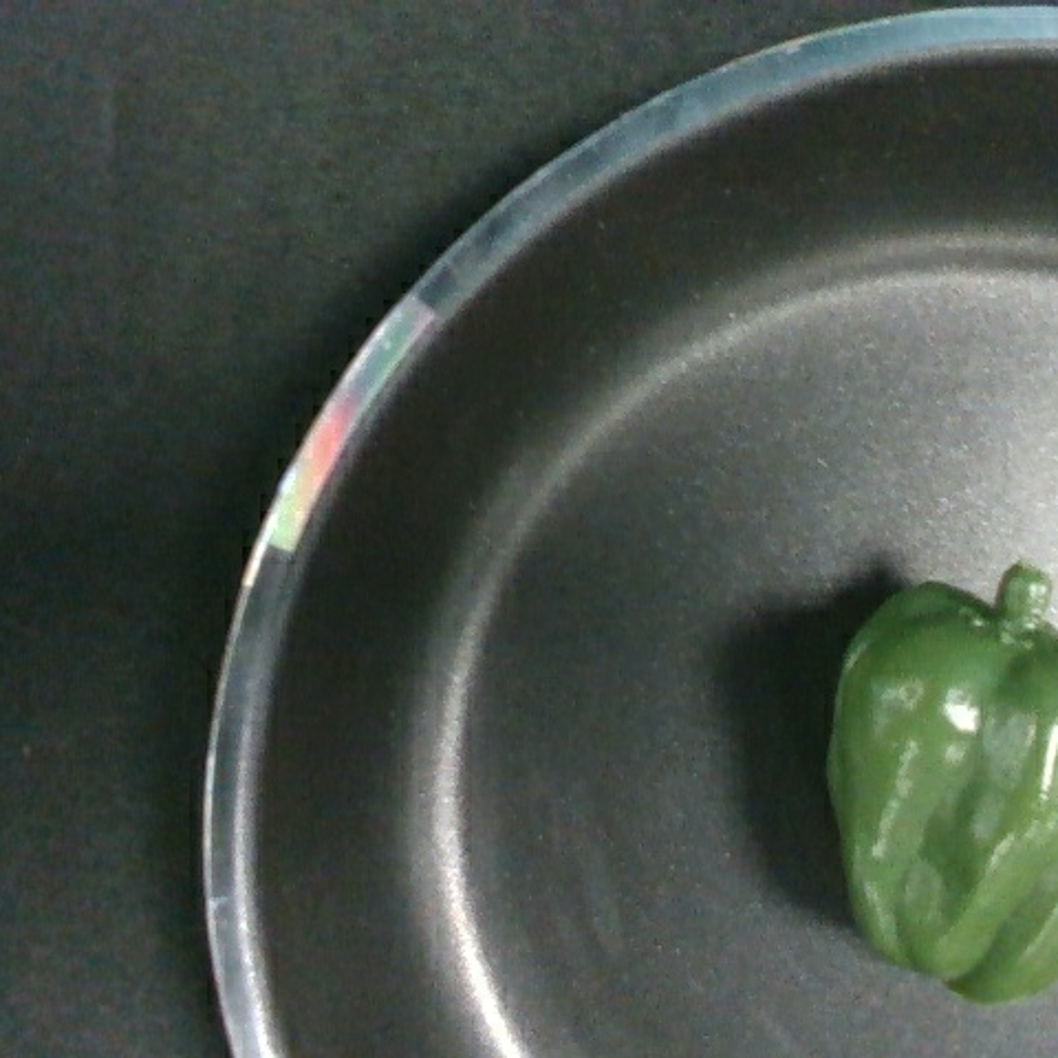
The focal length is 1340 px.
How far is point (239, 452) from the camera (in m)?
0.23
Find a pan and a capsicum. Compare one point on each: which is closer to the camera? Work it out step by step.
Pan: at (951, 296), depth ≈ 22.8 cm
Capsicum: at (995, 743), depth ≈ 18.7 cm
Compare the depths: 18.7 < 22.8
Closer: capsicum
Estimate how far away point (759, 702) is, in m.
0.23
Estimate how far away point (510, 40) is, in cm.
23.4
